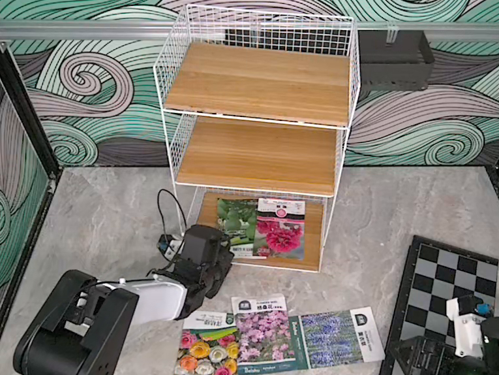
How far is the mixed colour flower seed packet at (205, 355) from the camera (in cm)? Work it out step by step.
Endpoints: (174, 354), (236, 356)
Actual span ≈ 11.8 cm
Span in pixels = √((236 − 174)² + (356 − 354)²) = 62 px
Focal length ≈ 470 px
Depth = focal length × actual span / span in pixels = 470 × 11.8 / 62 = 89.5 cm
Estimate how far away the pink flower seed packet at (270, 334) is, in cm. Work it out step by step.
Endpoints: (267, 294), (274, 373)
Actual span ≈ 15.8 cm
Span in pixels = √((274 − 267)² + (373 − 294)²) = 79 px
Depth = focal length × actual span / span in pixels = 470 × 15.8 / 79 = 94.0 cm
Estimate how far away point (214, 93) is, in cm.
77.4
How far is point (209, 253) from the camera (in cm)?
80.0
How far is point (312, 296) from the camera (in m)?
1.001
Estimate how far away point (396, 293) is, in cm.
100.0
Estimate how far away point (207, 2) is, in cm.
95.7
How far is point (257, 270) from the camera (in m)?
1.042
